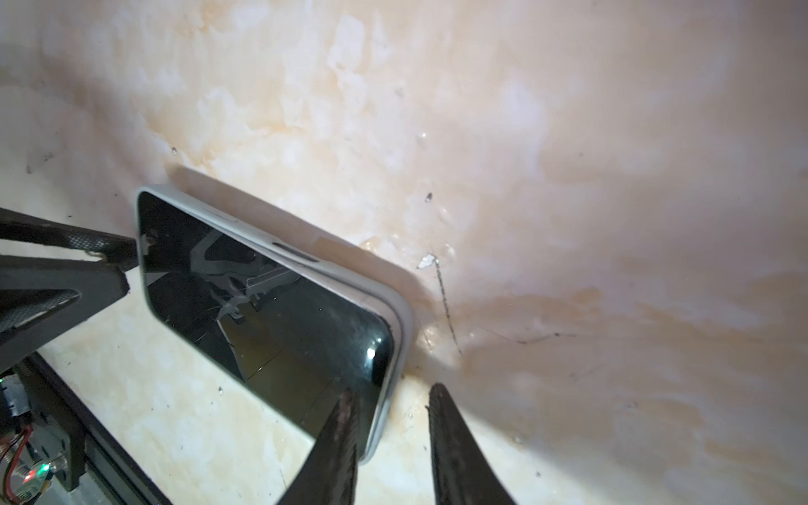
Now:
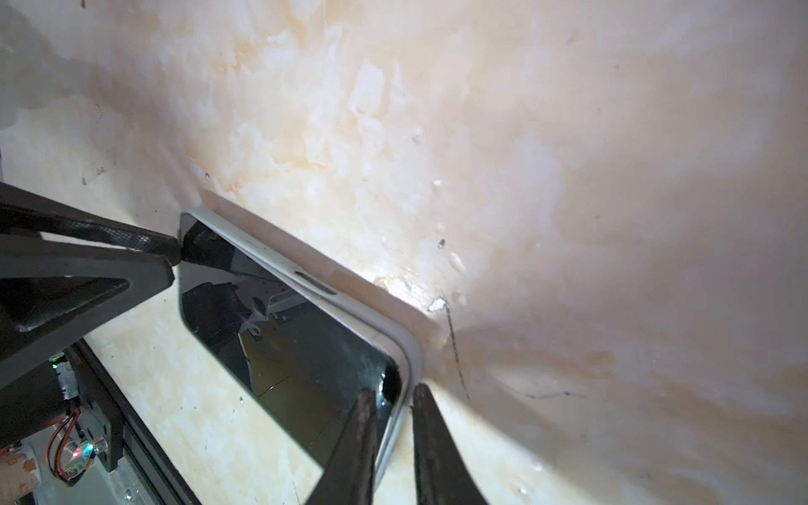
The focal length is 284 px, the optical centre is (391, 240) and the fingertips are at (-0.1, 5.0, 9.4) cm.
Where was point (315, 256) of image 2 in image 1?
[297, 224]
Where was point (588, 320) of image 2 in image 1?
[575, 258]
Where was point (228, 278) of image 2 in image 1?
[200, 261]
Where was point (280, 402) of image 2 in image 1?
[267, 383]
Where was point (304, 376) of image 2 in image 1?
[290, 350]
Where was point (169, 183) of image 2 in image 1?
[130, 163]
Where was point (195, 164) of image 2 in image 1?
[160, 139]
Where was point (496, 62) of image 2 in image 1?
[478, 8]
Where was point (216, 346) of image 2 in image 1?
[193, 334]
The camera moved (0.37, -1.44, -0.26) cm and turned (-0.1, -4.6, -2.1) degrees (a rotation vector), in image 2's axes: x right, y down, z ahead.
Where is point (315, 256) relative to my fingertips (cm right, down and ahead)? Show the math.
Match in image 1: (297, 224)
Lens distortion: small
Corrected for the turn = (297, 224) rotated by (0.1, 4.6, 2.1) degrees = (322, 221)
Shift in y = 221 - 256 = -35 px
Pixels from centre = 221 - 240 = -19 px
Depth = (focal length · move down - pixels from centre · move ahead) / shift = (284 · (-1.44) - (-19) · (-0.26)) / (-35) = (-408.96 - 4.94) / (-35) = -413.9 / (-35) = 11.8 cm
Right of the camera = (x - centre x) · depth / focal length = (315 - 391) · 11.8 / 284 = -3.2 cm
Down from the camera = (y - centre y) · depth / focal length = (256 - 240) · 11.8 / 284 = 0.7 cm
Offset = (right, down, depth) - fingertips = (-3.2, 0.7, 11.8) - (-0.1, 5.0, 9.4) = (-3.1, -4.3, 2.4) cm
Is that point where the fingertips would close? no
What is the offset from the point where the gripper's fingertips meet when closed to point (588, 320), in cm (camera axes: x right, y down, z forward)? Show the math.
Match in image 1: (575, 258)
Lens distortion: small
Corrected for the turn = (575, 258) rotated by (0.1, 4.6, 2.1) degrees = (608, 266)
Shift in y = 266 - 320 = -54 px
Pixels from centre = 266 - 240 = 26 px
Depth = (focal length · move down - pixels from centre · move ahead) / shift = (284 · (-1.44) - 26 · (-0.26)) / (-54) = (-408.96 - (-6.76)) / (-54) = -402.2 / (-54) = 7.4 cm
Right of the camera = (x - centre x) · depth / focal length = (588 - 391) · 7.4 / 284 = 5.1 cm
Down from the camera = (y - centre y) · depth / focal length = (320 - 240) · 7.4 / 284 = 2.1 cm
Offset = (right, down, depth) - fingertips = (5.1, 2.1, 7.4) - (-0.1, 5.0, 9.4) = (5.2, -2.9, -2.0) cm
Is that point where the fingertips would close? no
